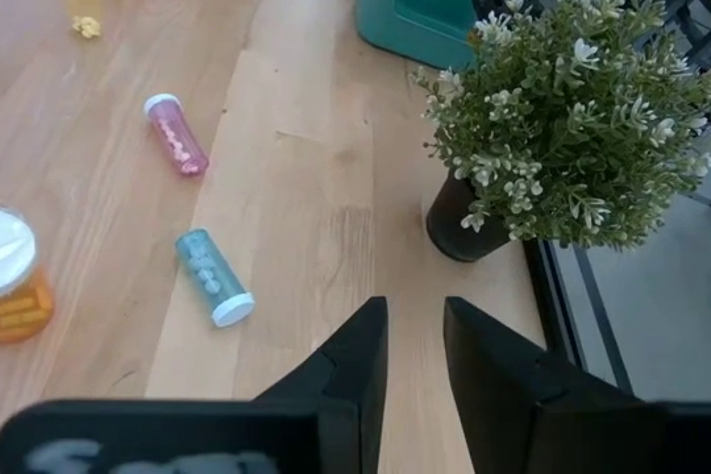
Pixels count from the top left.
What's the distance from my viewpoint to the pink bottle located at (177, 134)?
12.7 inches.
Work out how long the light blue bottle located at (213, 275) is.
2.6 inches.
Estimate the light blue bottle located at (213, 275)'s real width, not how big it looks in the image.
0.9 inches.
